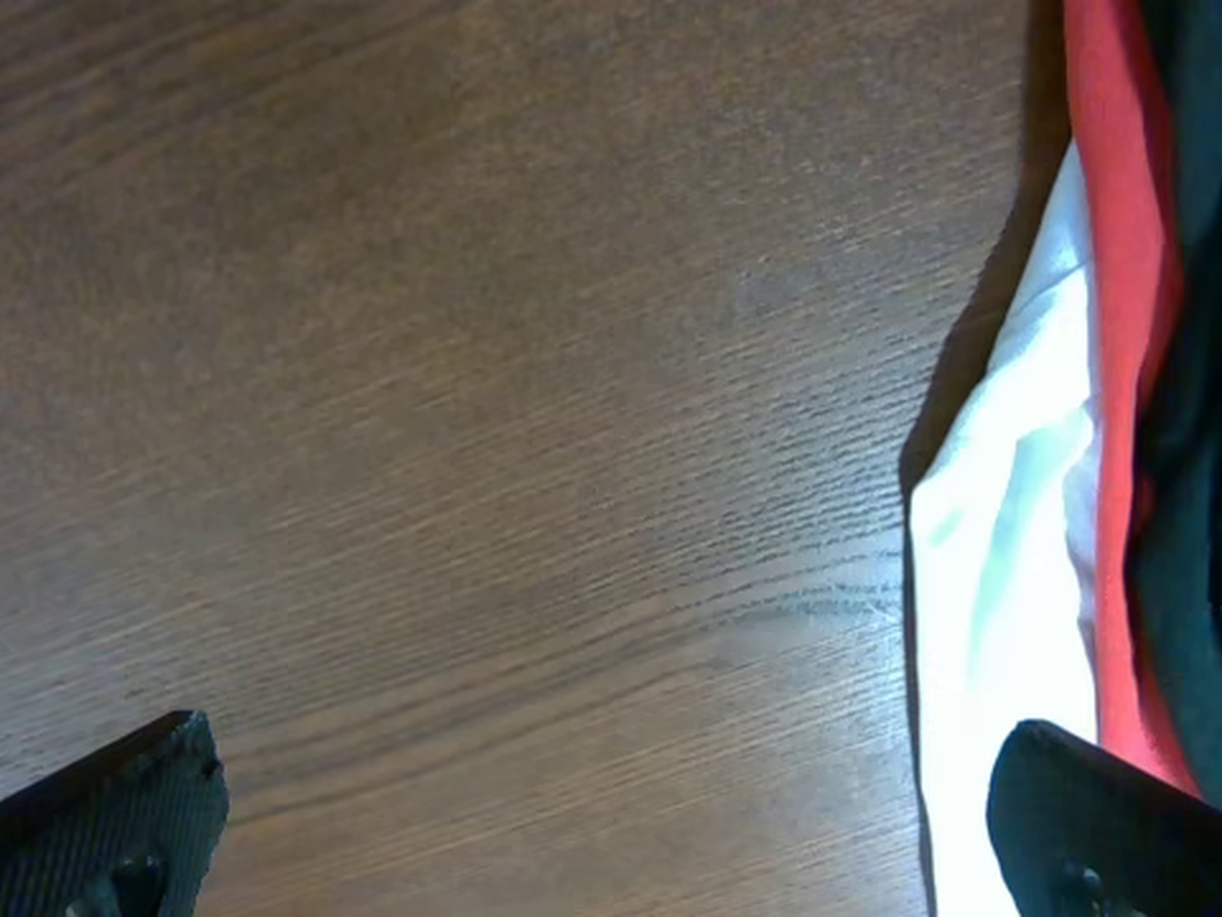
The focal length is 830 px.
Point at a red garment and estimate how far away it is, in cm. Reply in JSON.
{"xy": [1113, 87], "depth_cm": 17.3}
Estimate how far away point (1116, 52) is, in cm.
17.2
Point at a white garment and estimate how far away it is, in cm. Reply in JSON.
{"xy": [1001, 513], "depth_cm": 21.5}
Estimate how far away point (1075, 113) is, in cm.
17.9
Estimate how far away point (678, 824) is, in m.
0.25
